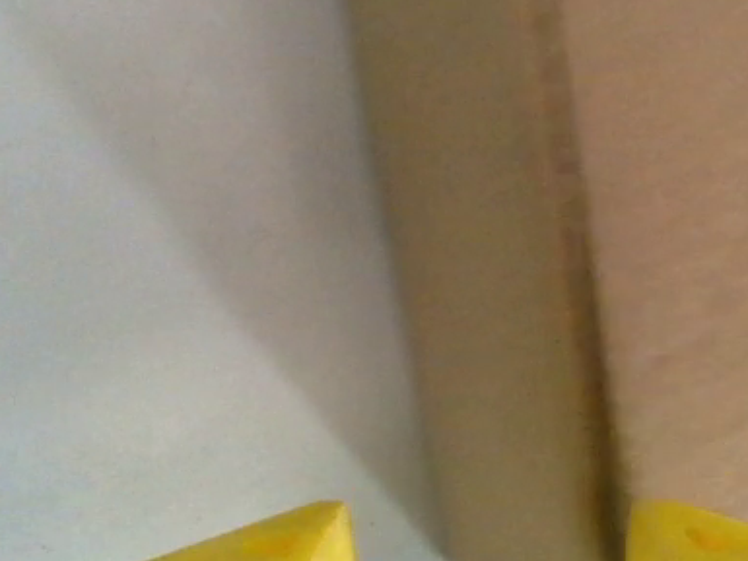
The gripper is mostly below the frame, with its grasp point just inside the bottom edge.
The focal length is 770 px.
vertical aim offset for the box @ (729, 72), gripper frame (meters): up 0.048
the box @ (729, 72) range from camera (meters): 0.114
the box @ (729, 72) lateral position vs fingertips (meters): right 0.036
